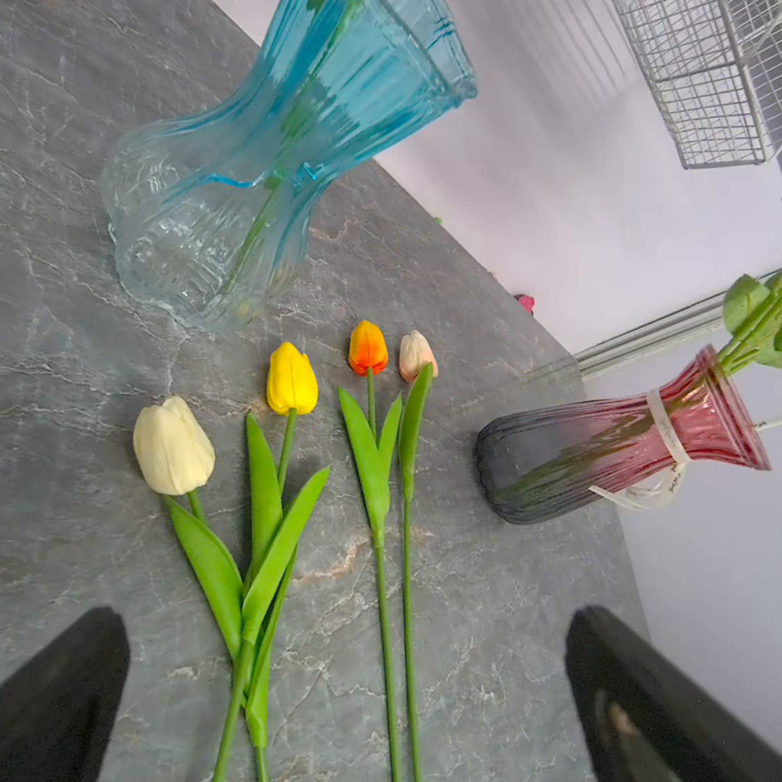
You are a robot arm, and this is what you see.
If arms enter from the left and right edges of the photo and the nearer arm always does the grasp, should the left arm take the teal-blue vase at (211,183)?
yes
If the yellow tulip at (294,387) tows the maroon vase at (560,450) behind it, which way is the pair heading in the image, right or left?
left
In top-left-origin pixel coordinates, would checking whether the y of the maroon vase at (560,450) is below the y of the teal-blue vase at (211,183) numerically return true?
no
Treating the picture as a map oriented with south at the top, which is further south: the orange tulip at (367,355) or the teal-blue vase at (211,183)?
the teal-blue vase
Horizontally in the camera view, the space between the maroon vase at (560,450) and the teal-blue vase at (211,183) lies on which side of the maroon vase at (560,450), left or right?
left
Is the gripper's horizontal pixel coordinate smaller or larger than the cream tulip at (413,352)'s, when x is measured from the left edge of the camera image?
smaller
